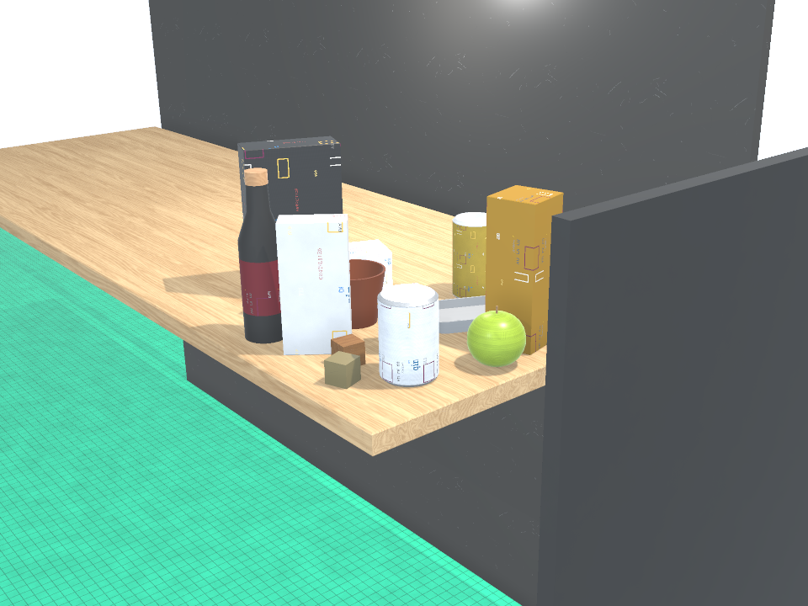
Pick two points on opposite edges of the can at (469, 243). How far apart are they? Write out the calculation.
Real size ≈ 12.4 cm
Edge pixels: (469, 212), (469, 296)
Size in the image = 296 − 212 = 84 px
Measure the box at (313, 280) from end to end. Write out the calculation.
Real size ≈ 18.4 cm
Edge pixels: (311, 214), (316, 353)
Size in the image = √((316 − 311)² + (353 − 214)²) = 139 px
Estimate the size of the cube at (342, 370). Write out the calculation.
Real size ≈ 4.4 cm
Edge pixels: (324, 370), (360, 370)
Size in the image = 360 − 324 = 36 px
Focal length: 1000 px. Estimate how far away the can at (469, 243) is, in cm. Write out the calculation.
Depth = focal length × real size ÷ size in the image = 1000 × 12.4 ÷ 84 = 147.6 cm
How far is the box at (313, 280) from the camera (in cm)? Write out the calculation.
Depth = focal length × real size ÷ size in the image = 1000 × 18.4 ÷ 139 = 132.4 cm
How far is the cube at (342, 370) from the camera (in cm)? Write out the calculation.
Depth = focal length × real size ÷ size in the image = 1000 × 4.4 ÷ 36 = 122.2 cm
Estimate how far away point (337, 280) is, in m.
1.277
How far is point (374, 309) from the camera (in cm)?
139.6
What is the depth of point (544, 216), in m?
1.253
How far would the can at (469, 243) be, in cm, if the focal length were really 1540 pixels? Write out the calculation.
Depth = focal length × real size ÷ size in the image = 1540 × 12.4 ÷ 84 = 227.3 cm
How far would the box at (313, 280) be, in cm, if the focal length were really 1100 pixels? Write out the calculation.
Depth = focal length × real size ÷ size in the image = 1100 × 18.4 ÷ 139 = 145.6 cm
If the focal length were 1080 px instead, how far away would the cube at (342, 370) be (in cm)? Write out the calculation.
Depth = focal length × real size ÷ size in the image = 1080 × 4.4 ÷ 36 = 132.0 cm
